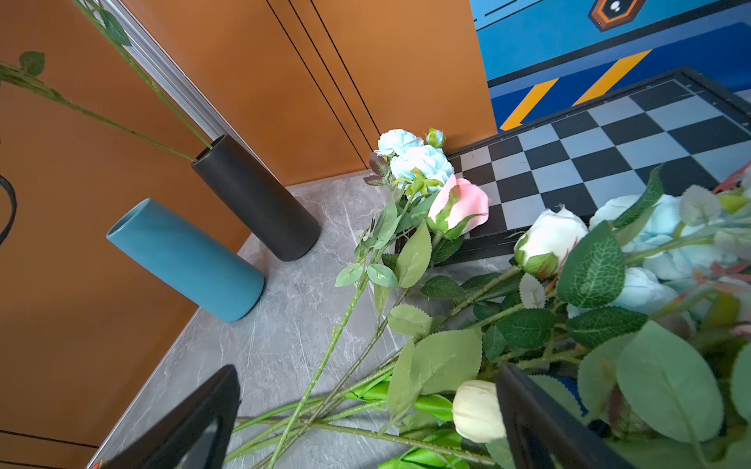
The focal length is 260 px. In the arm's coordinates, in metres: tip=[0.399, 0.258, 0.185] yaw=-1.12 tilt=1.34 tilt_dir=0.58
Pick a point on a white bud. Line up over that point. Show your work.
White bud: at (477, 409)
Where the gripper would land: (471, 454)
Offset right in the picture ≈ 0.015 m
Offset up in the picture ≈ 0.016 m
Picture right, in the arm's axes = (cos(yaw), sin(yaw)) = (cos(-1.12), sin(-1.12)) = (0.436, -0.900)
Picture up, in the arm's axes = (-sin(yaw), cos(yaw)) = (0.900, 0.436)
Move = offset right * picture right + offset up * picture up = 0.015 * (0.436, -0.900) + 0.016 * (0.900, 0.436) = (0.021, -0.007) m
Goal = tip + move = (0.399, 0.258) + (0.021, -0.007) = (0.420, 0.251) m
Distance to move = sqrt(0.021^2 + (-0.007)^2) = 0.022 m
Lined up before moving (within 0.02 m)? 0.022 >= 0.02, so no
